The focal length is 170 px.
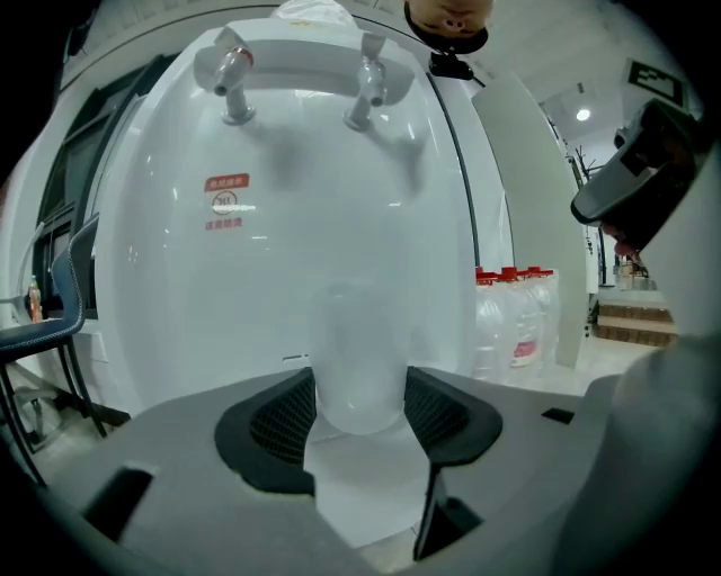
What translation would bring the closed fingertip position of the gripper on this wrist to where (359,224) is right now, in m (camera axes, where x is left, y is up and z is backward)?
(0.007, 0.104, -0.024)

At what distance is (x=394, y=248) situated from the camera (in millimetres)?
144

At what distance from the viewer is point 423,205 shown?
152mm

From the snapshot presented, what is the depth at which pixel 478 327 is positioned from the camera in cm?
36.1

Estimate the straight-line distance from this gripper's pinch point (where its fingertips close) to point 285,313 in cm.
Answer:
7.4

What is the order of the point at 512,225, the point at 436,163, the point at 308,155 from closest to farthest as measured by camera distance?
1. the point at 308,155
2. the point at 436,163
3. the point at 512,225

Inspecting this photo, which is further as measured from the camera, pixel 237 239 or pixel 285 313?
pixel 285 313

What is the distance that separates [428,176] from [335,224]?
0.375ft

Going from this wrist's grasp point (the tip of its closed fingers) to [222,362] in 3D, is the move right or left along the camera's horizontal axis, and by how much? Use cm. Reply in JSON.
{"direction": "left", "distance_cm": 10.9}

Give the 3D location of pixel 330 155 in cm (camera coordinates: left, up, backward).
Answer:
(2.4, 11.1, -12.3)

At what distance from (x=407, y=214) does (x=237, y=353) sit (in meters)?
0.182

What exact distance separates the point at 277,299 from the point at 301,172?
0.101 metres

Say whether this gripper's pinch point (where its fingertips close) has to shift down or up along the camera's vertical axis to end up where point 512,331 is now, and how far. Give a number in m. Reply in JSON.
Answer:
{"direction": "down", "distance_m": 0.074}

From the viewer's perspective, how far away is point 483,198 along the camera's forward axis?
3.024ft

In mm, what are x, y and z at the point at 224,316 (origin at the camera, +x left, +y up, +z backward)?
(94, -22, -101)

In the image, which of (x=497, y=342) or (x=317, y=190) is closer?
(x=317, y=190)

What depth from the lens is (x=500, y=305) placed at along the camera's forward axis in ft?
1.234

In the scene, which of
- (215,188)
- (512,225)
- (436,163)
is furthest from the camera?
(512,225)

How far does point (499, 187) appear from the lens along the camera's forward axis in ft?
2.626

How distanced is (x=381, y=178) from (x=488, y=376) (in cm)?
51.1

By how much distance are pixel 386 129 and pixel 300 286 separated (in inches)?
7.09

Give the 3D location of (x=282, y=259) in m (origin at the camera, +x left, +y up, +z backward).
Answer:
(0.055, 0.019, -0.115)

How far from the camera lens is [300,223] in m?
0.119

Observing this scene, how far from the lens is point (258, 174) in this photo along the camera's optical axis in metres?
0.106

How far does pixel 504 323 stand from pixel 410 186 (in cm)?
44.2

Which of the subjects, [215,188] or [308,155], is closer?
[215,188]

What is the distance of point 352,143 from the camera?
5.06 inches
